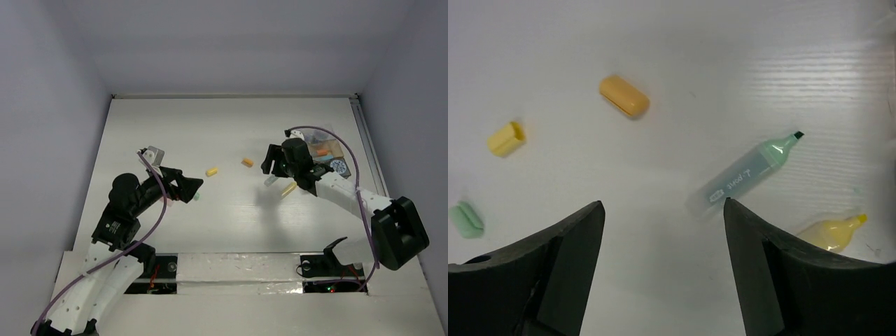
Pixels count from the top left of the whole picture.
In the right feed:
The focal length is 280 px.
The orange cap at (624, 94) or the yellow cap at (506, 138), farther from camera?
The yellow cap is further.
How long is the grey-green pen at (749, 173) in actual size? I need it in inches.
Somewhere around 4.1 inches.
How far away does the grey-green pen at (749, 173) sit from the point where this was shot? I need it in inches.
Roughly 8.3 inches from the viewpoint.
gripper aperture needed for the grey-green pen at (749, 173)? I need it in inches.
Around 1.0 inches, I'd say.
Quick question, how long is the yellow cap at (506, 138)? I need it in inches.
Looks like 1.6 inches.
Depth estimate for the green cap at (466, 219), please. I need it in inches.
Around 12.2 inches.
